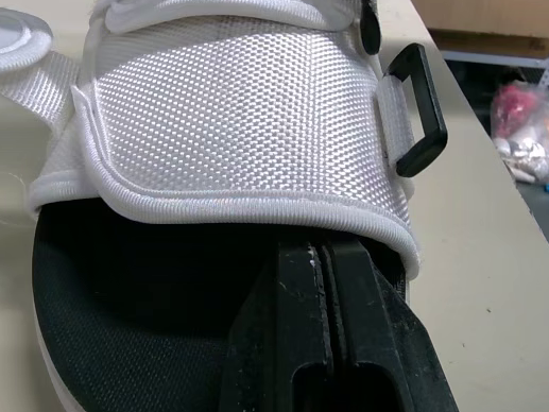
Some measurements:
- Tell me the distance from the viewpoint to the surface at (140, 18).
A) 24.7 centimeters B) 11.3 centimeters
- B)
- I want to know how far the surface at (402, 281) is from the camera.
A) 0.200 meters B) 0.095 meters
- B)
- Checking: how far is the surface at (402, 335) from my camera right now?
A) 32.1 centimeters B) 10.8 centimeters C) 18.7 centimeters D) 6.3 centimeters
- D)
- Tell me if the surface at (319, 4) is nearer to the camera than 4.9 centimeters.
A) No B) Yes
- A)
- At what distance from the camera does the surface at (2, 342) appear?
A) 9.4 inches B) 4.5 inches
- B)
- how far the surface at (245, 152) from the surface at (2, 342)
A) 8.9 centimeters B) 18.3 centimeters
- A)
